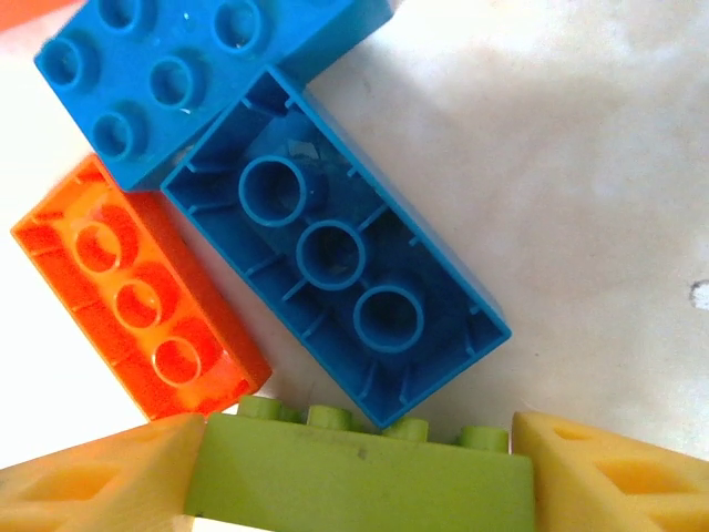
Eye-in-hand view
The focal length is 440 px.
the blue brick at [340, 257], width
roughly 32 mm

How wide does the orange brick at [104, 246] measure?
roughly 33 mm

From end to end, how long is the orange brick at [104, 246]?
roughly 63 mm

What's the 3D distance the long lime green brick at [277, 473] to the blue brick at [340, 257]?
roughly 45 mm

